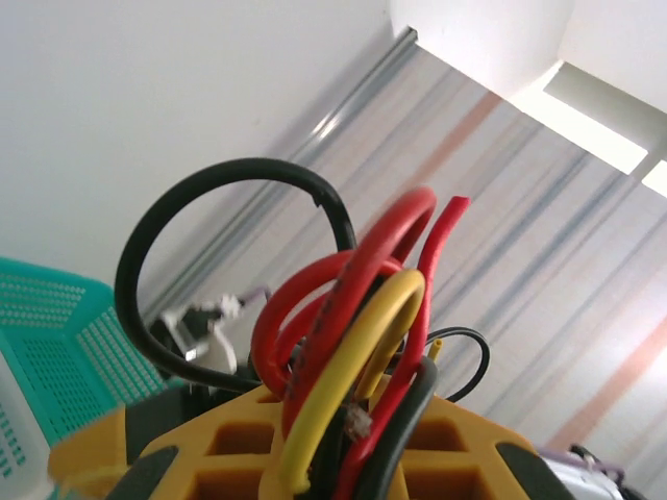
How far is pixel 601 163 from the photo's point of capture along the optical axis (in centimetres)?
80.0

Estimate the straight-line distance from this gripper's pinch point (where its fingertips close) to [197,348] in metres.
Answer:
0.22

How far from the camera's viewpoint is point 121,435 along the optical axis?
21.1 cm

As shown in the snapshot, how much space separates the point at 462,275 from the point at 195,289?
60.0 centimetres

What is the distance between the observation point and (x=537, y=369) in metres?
0.74

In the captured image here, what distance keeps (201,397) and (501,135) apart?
827mm

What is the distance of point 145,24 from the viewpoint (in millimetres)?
587

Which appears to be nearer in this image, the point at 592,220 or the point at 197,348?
the point at 197,348

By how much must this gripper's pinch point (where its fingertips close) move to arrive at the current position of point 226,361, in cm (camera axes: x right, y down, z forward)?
(-7.4, 4.7, 19.5)

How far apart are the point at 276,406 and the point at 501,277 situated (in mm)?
798

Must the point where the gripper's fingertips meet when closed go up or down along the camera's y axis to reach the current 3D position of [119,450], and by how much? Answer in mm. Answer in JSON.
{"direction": "down", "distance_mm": 70}

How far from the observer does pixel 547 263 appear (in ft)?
2.56

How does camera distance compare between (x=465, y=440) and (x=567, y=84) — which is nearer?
(x=465, y=440)

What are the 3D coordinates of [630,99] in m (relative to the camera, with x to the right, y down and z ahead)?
(1.550, -0.762, 2.070)

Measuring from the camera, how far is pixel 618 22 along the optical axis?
1626 millimetres

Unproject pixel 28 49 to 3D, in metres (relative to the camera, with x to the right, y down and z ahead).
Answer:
(-0.378, -0.249, 0.506)

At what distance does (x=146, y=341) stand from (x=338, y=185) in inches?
33.64

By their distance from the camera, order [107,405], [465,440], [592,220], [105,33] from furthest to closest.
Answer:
[592,220] → [107,405] → [105,33] → [465,440]

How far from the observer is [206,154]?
32.96 inches

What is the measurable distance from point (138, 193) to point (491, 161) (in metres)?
0.72

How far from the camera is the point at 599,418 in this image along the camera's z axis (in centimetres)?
70.0

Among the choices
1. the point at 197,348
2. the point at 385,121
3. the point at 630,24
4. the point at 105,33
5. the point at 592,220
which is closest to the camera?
the point at 197,348

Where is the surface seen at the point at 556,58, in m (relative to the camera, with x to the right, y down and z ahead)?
(1.152, -0.958, 2.042)

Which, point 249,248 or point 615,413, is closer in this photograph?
point 615,413

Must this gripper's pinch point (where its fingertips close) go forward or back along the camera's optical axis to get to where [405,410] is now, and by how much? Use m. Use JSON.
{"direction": "back", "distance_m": 0.036}

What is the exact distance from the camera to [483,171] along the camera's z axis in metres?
0.86

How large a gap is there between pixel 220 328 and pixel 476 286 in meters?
0.62
